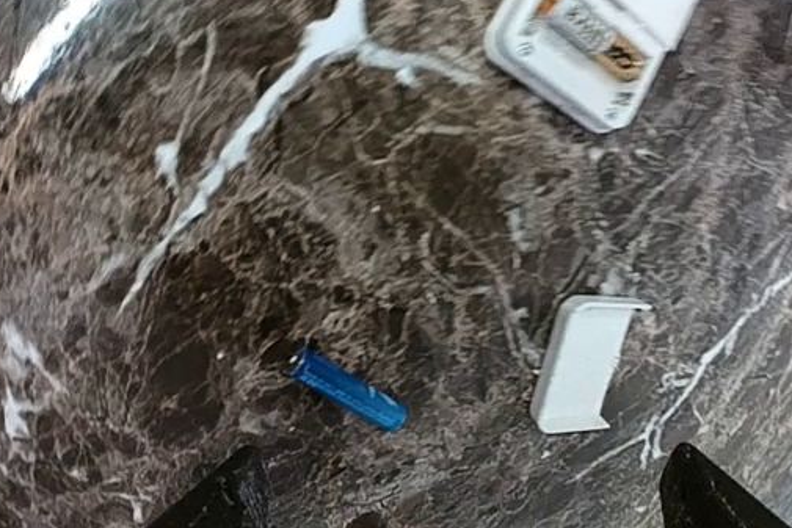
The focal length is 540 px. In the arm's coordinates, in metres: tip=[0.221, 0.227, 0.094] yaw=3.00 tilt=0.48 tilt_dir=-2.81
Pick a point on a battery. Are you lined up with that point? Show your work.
Battery: at (563, 10)
Spot straight below the gripper: (361, 323)
Gap right in the image ~ 0.060 m
Gap up in the image ~ 0.092 m
Image right, in the arm's axes = (cos(yaw), sin(yaw)) = (cos(3.00), sin(3.00)) = (-0.990, 0.141)
Image up, in the arm's axes = (-sin(yaw), cos(yaw)) = (-0.141, -0.990)
Move = gap right * image right + gap up * image up = 0.060 * (-0.990, 0.141) + 0.092 * (-0.141, -0.990) = (-0.072, -0.083) m
Goal = tip + move = (0.221, 0.227) + (-0.072, -0.083) = (0.149, 0.144) m
Distance to move = sqrt((-0.072)**2 + (-0.083)**2) = 0.110 m
Lined up (within 0.02 m)? 0.110 >= 0.02, so no
